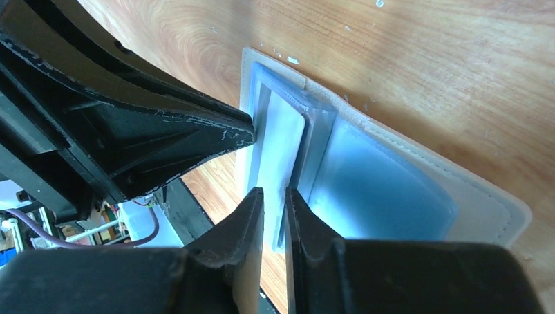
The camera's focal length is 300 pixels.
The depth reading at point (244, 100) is 20.0 cm.
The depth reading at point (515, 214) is 9.8 cm.
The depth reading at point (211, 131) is 16.0 cm.
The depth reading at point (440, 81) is 10.3 cm.
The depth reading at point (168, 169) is 16.8 cm.
